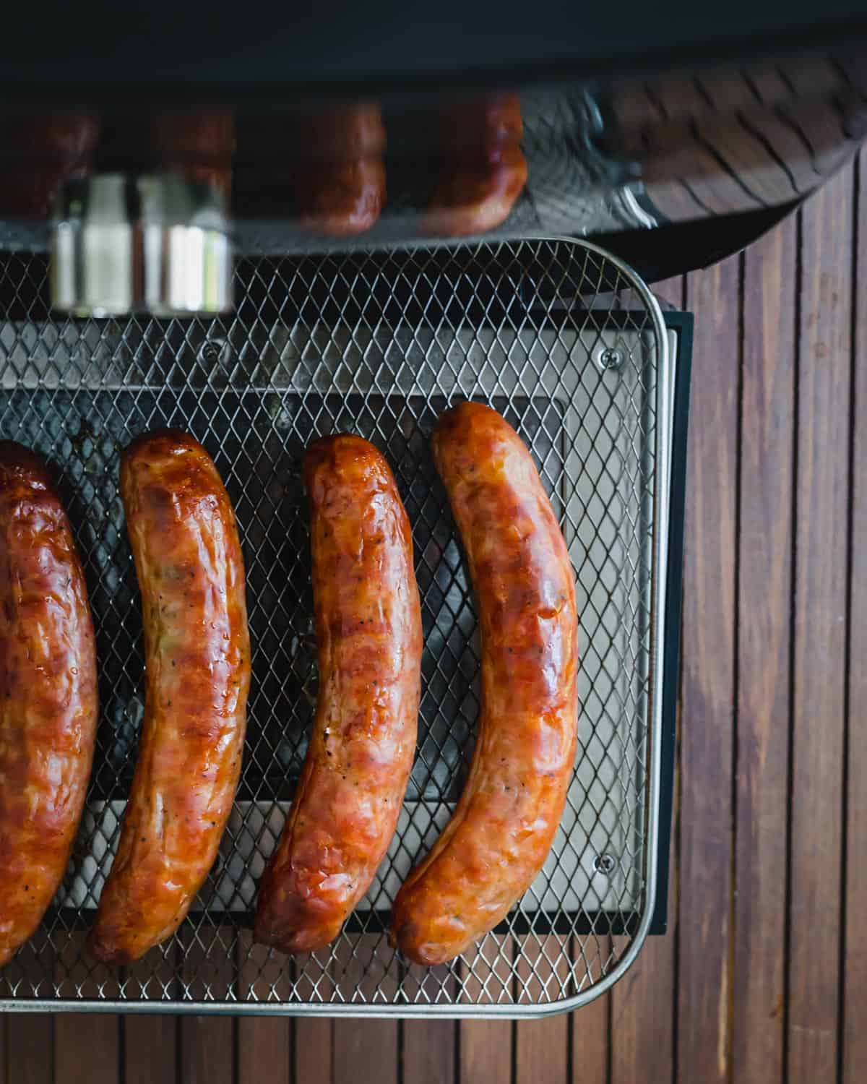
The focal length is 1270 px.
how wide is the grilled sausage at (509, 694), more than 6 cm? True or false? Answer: False.
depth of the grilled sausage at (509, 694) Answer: 35.6 cm.
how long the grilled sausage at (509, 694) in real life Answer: 14.3 cm.
